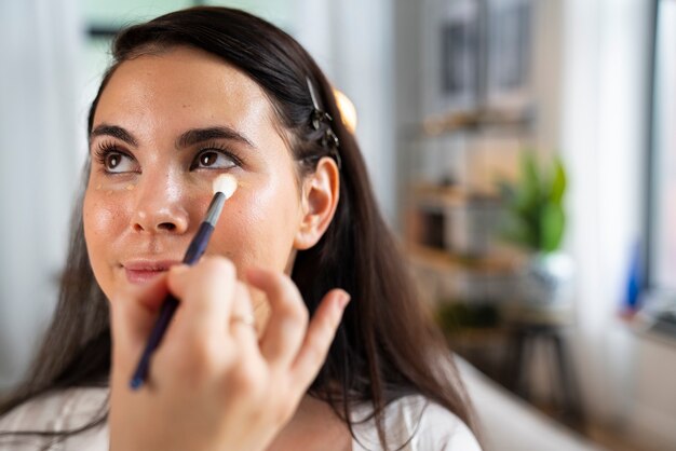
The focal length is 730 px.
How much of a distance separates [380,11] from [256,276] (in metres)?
4.08

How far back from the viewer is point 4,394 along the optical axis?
3.71m

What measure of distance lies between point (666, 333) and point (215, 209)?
2.45 meters

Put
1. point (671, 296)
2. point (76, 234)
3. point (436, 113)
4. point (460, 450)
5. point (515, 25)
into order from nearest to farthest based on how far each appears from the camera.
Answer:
point (460, 450) < point (76, 234) < point (671, 296) < point (515, 25) < point (436, 113)

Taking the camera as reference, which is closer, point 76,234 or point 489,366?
point 76,234

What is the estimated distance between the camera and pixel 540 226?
298 cm

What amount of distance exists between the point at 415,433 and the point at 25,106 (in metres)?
3.55

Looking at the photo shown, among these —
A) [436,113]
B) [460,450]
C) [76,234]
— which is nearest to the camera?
[460,450]

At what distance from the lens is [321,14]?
420cm

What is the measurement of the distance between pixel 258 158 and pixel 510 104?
125 inches

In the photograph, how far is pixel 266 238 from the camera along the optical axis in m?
0.77

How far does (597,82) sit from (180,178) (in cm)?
268

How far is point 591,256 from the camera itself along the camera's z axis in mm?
3121

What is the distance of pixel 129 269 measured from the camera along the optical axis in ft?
2.43

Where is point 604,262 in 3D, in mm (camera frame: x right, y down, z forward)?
(1129, 158, 3088)

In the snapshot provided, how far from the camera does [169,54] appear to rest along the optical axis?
79cm

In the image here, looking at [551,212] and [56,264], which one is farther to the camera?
[56,264]

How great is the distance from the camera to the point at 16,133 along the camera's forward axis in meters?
3.86

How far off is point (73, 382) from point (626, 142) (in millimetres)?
2551

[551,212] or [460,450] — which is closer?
[460,450]

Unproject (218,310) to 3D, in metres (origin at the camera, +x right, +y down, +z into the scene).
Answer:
(-0.07, 0.05, 0.44)

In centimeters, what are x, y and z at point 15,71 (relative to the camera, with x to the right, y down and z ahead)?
(-170, -81, 385)

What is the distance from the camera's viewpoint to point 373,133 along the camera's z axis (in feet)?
14.3
